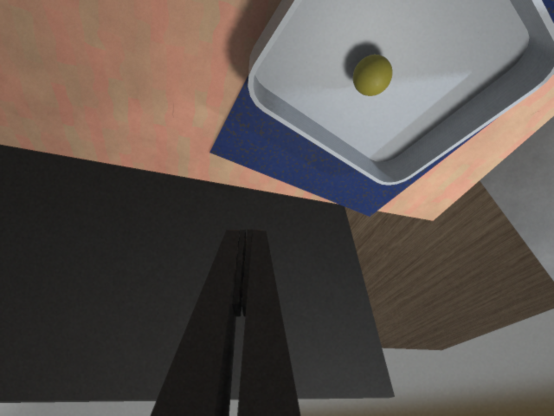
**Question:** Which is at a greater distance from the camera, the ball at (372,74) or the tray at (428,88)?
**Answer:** The tray

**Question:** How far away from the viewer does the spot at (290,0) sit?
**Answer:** ~23.4 cm

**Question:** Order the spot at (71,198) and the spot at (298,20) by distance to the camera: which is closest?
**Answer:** The spot at (298,20)

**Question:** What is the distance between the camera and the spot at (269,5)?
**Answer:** ~26.5 cm

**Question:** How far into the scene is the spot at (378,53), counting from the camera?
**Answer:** ~29.7 cm

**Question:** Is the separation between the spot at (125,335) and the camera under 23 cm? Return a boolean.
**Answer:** False

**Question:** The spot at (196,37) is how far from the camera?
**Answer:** ~28.3 cm

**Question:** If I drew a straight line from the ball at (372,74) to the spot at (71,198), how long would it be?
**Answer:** ~69.3 cm

